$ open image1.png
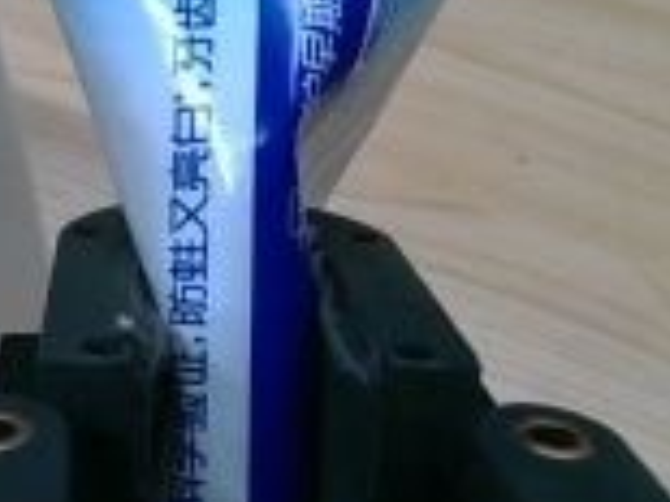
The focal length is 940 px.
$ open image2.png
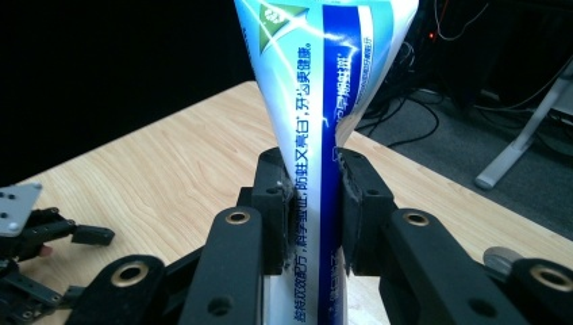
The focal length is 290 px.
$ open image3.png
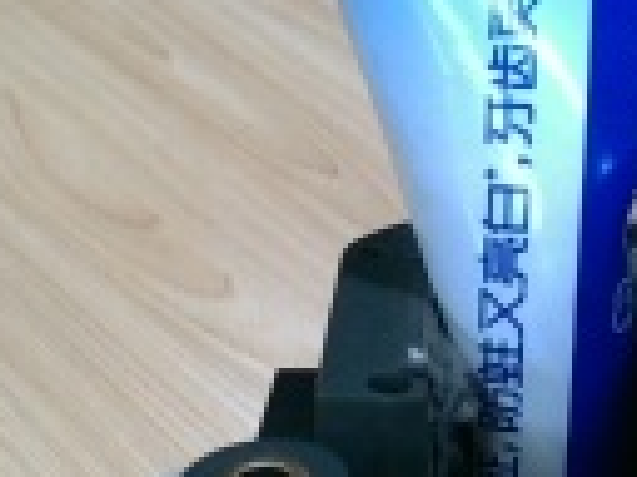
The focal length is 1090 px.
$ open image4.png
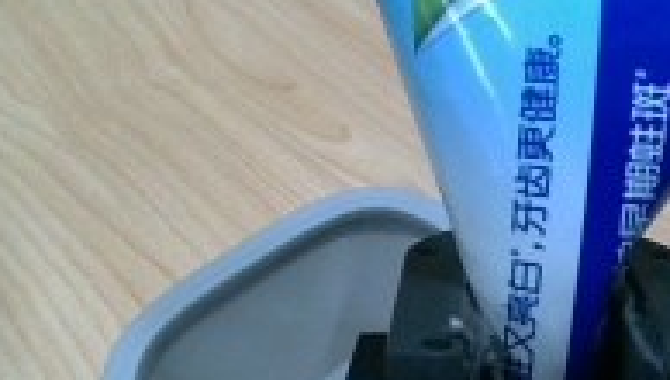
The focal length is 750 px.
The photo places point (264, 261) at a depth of 0.150 meters.
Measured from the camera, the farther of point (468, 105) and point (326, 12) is point (326, 12).
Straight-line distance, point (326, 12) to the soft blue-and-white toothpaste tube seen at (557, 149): 0.326 meters.
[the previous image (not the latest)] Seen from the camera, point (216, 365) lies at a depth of 0.329 meters.
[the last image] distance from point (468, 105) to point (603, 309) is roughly 0.028 meters
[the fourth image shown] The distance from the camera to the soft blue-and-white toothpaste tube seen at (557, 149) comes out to 0.076 meters.
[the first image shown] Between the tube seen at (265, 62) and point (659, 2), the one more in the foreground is the tube seen at (265, 62).
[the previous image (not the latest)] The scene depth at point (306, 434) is 0.087 meters.
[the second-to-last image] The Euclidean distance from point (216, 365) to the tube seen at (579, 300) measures 0.253 meters.
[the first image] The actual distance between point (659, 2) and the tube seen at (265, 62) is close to 0.276 meters.
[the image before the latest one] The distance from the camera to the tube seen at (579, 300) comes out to 0.083 meters.
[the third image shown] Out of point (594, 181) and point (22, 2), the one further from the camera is point (22, 2).
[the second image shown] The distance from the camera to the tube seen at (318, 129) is 0.083 meters.
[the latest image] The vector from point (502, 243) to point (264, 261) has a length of 0.076 meters.
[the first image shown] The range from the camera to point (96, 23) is 0.082 meters.
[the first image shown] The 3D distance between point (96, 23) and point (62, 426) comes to 0.036 meters.
